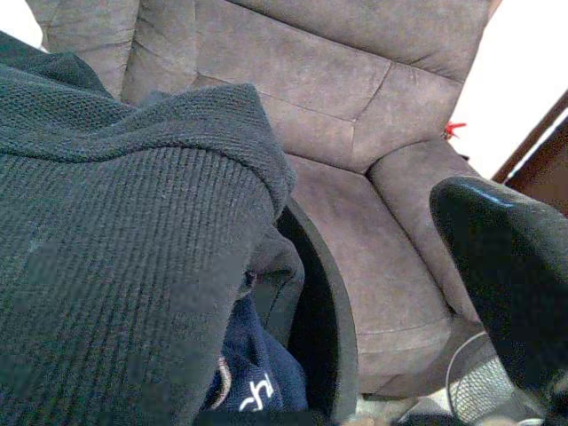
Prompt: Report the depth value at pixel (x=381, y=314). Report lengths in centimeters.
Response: 66.1cm

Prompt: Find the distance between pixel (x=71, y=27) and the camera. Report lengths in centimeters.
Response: 74.9cm

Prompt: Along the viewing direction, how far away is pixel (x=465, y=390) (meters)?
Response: 0.752m

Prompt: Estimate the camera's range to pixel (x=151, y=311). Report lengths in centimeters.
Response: 6.1cm

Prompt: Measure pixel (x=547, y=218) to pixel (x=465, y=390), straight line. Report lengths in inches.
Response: 33.4in

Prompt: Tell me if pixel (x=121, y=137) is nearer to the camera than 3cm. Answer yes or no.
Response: no

